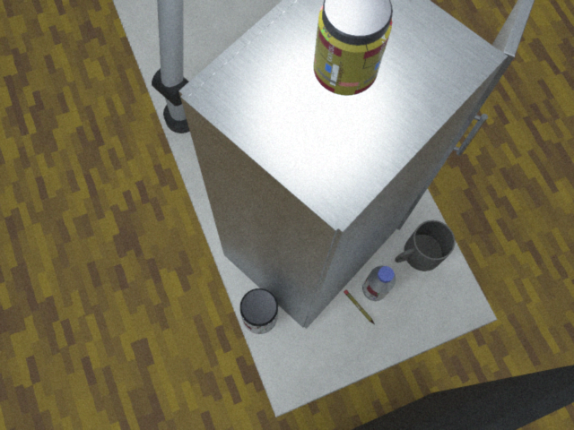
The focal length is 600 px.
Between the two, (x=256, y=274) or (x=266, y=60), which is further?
(x=256, y=274)

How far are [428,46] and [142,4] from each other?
101.5cm

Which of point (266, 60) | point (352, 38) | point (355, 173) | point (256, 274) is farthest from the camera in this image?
point (256, 274)

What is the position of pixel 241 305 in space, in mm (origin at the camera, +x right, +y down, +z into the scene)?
(-87, 172, 1140)

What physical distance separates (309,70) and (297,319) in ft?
2.134

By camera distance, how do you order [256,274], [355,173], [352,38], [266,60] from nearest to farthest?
[352,38], [355,173], [266,60], [256,274]

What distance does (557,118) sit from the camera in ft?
7.595

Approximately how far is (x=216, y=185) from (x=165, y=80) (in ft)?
1.464

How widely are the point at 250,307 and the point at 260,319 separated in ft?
0.096

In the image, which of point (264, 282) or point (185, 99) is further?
point (264, 282)

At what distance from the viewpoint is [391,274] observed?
3.747ft

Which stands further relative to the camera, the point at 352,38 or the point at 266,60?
the point at 266,60

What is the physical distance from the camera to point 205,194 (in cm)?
133.1

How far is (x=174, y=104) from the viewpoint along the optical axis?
4.088 ft

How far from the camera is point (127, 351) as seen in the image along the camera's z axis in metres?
1.980

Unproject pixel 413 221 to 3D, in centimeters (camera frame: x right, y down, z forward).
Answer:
(27.9, 1.5, 132.2)

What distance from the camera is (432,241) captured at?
4.278 ft

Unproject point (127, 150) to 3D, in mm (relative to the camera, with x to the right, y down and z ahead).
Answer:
(-593, -239, 2222)

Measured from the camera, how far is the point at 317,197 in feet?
2.060

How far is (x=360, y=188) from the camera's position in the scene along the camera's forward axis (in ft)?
2.076

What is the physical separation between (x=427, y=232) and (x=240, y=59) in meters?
0.739

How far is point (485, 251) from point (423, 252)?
93.0cm

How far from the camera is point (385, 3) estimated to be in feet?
1.905
